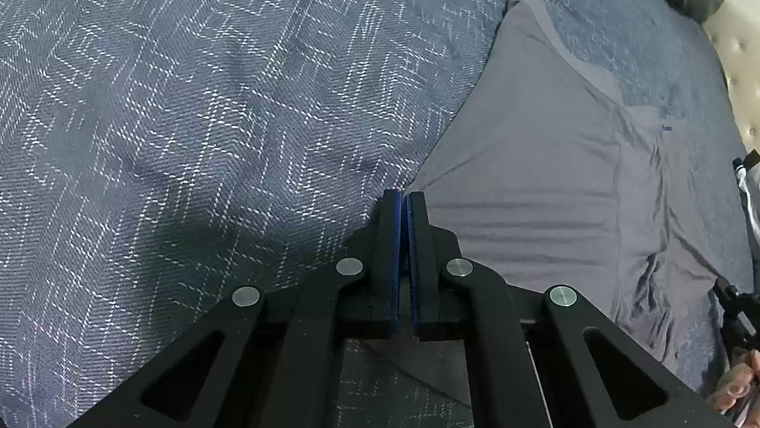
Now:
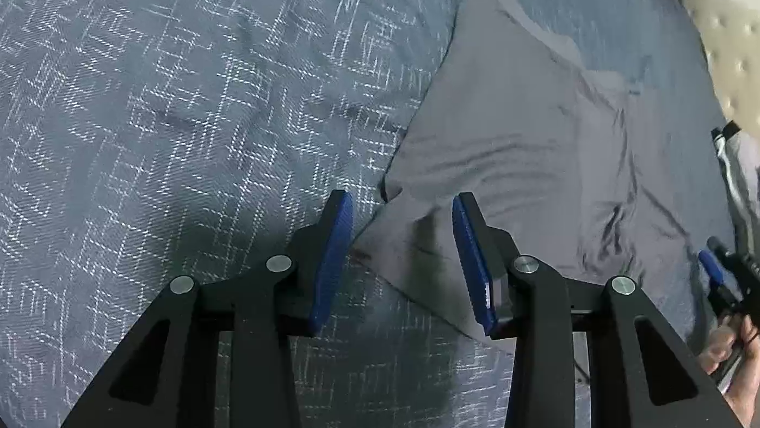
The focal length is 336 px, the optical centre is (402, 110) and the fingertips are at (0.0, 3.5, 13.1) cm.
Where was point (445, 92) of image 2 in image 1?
[469, 128]
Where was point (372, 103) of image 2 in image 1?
[391, 155]
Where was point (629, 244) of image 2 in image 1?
[662, 297]
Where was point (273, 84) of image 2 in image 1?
[269, 129]
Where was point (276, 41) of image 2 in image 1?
[274, 73]
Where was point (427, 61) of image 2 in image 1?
[458, 101]
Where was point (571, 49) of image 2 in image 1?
[609, 83]
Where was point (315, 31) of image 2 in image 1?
[324, 62]
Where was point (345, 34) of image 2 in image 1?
[361, 67]
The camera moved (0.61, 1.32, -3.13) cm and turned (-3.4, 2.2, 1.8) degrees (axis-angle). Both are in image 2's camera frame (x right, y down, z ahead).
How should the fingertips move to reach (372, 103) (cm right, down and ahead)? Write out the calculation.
Match in image 1: (391, 155)
Lens distortion: small
With the camera's turn undone = (391, 155) rotated by (3.4, -2.2, -1.8) degrees = (379, 135)
Parallax in y = 135 - 103 = 32 px
Pixels from centre = 135 - 110 = 25 px
Depth = (focal length * move down - pixels from centre * move ahead) / parallax = (336 * 1.32 - 25 * (-3.13)) / 32 = (443.52 - (-78.25)) / 32 = 521.77 / 32 = 16.3 cm
Right of the camera = (x - centre x) * depth / focal length = (372 - 402) * 16.3 / 336 = -1.5 cm
Down from the camera = (y - centre y) * depth / focal length = (103 - 110) * 16.3 / 336 = -0.3 cm
Offset = (right, down, depth) - fingertips = (-1.5, -0.3, 16.3) - (0.0, 3.5, 13.1) = (-1.5, -3.8, 3.2) cm
Would the fingertips close on that exact spot? no
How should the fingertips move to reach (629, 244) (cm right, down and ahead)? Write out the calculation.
Match in image 1: (662, 297)
Lens distortion: too large to triangulate
Depth ≈ 22.5 cm
Right of the camera ≈ 19.6 cm
Down from the camera ≈ 11.6 cm
Offset = (right, down, depth) - fingertips = (19.6, 11.6, 22.5) - (0.0, 3.5, 13.1) = (19.6, 8.1, 9.4) cm
Would the fingertips close on that exact spot? no
